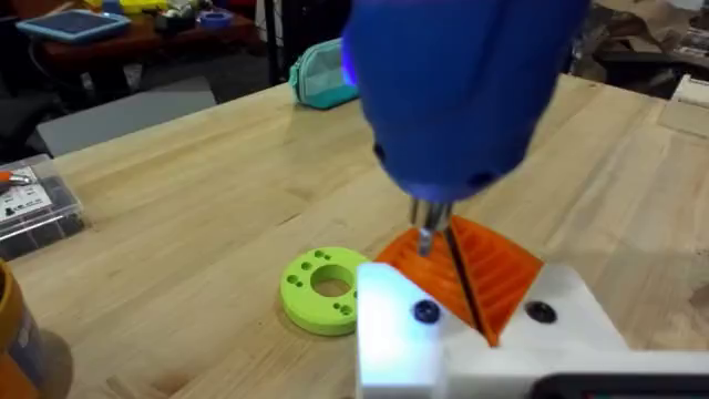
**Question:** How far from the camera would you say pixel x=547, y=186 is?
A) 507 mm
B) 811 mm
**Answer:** A

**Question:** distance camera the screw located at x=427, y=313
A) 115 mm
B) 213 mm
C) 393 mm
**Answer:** A

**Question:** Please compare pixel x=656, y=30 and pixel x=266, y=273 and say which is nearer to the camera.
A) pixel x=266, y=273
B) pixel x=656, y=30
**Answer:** A

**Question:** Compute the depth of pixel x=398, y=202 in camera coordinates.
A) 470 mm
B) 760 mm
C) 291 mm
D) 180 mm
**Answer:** A

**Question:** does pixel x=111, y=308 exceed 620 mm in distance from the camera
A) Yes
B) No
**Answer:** B

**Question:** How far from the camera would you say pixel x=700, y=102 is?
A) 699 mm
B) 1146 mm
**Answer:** A

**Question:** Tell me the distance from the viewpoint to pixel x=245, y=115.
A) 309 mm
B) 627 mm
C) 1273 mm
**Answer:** B

